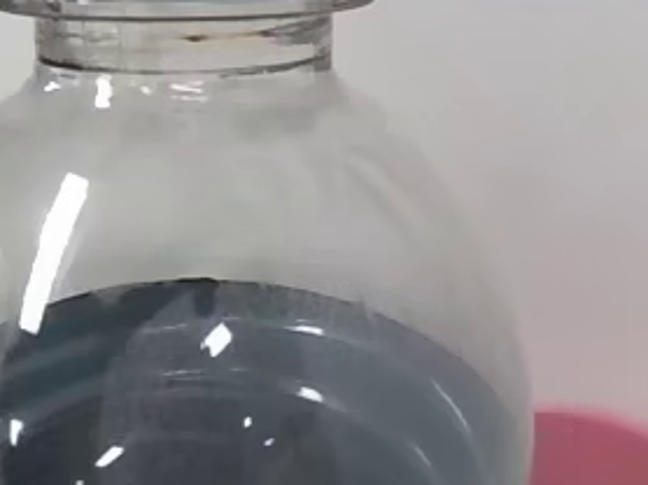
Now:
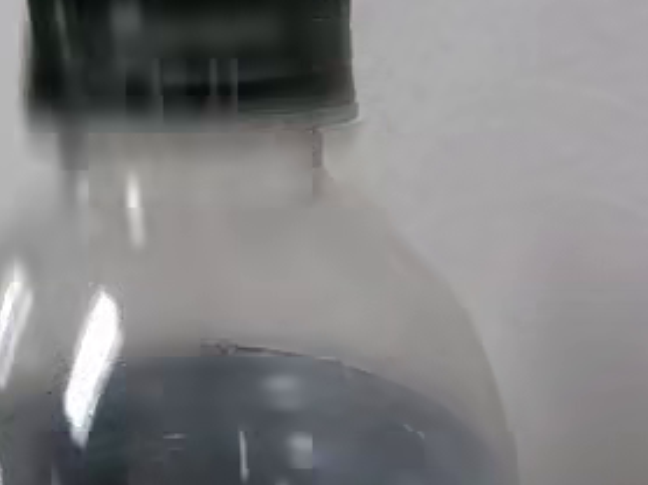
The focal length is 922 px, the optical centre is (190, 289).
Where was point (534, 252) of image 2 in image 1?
[600, 79]
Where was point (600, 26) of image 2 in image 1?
out of view
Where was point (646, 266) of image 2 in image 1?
out of view
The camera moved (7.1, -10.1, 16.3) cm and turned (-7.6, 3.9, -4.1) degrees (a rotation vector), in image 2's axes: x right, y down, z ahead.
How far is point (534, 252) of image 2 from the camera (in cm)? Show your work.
Match in image 1: (600, 79)
Lens distortion: small
With the camera's turn undone = (600, 79) rotated by (7.6, -3.9, 4.1) degrees = (559, -18)
Disparity in y = -18 - 252 = -270 px
Pixels from centre = -18 - 289 = -307 px
Depth = (focal length * move down - pixels from centre * move ahead) / disparity = (922 * (-10.1) - (-307) * 16.3) / (-270) = (-9312.2 - (-5004.1)) / (-270) = -4308.1 / (-270) = 16.0 cm
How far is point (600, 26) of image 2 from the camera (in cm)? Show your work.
Match in image 1: out of view, so can't triangulate
Estimated depth ≈ 13.4 cm
